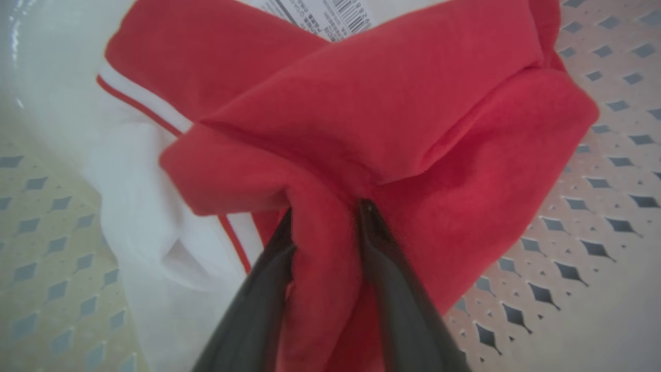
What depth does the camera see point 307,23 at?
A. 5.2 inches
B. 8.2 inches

A

